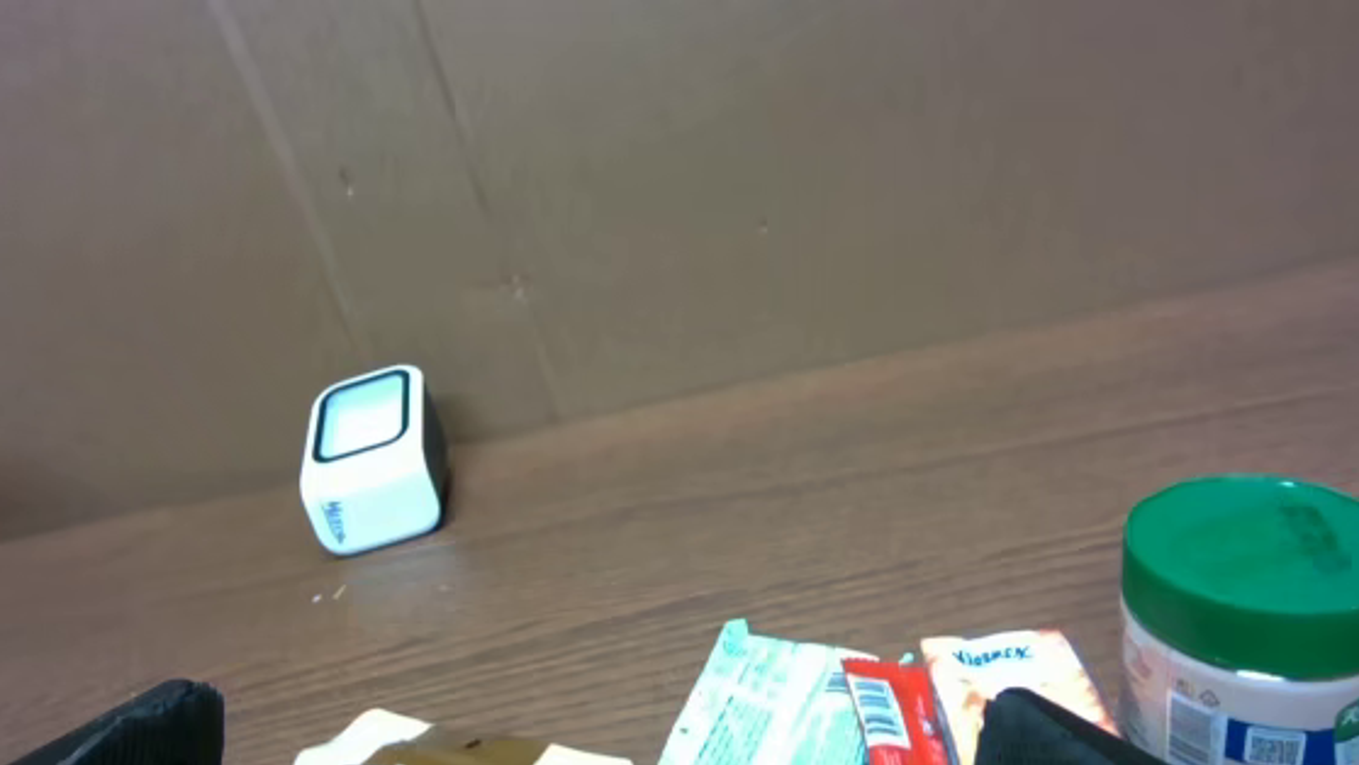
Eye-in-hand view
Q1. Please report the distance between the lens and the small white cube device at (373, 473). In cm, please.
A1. Approximately 53.0 cm

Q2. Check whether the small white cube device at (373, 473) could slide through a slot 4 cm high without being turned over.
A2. No

